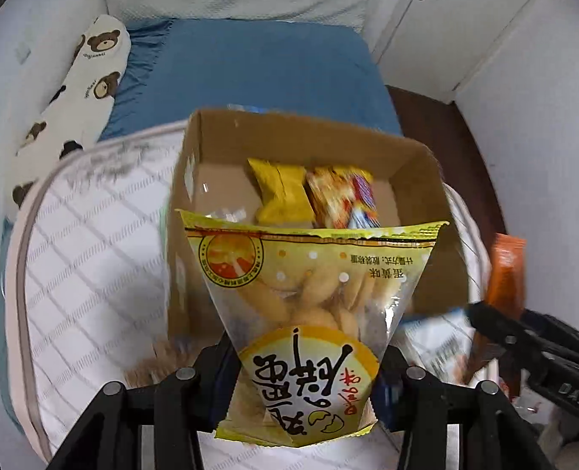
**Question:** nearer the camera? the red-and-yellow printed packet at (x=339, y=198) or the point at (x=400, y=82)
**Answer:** the red-and-yellow printed packet at (x=339, y=198)

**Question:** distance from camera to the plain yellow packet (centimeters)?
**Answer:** 32 centimeters

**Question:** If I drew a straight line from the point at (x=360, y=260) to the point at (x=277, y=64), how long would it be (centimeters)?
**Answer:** 113 centimeters

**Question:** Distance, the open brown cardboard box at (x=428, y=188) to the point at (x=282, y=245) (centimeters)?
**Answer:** 34 centimeters

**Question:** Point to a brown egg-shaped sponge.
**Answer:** not in the image

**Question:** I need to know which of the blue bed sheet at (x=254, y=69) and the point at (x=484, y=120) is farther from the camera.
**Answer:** the point at (x=484, y=120)

